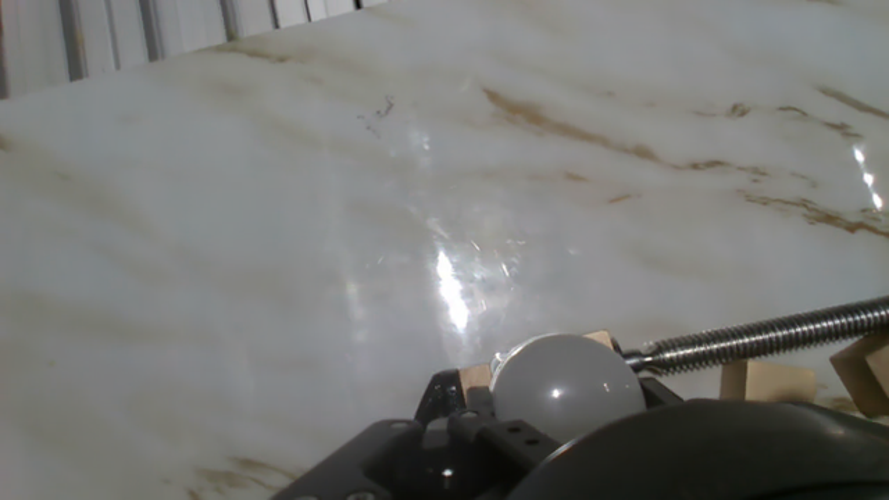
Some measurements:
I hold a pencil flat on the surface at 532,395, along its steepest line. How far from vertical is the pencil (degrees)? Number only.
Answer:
57
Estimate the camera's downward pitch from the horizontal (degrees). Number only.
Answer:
79
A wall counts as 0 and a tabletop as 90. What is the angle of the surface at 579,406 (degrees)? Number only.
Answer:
72
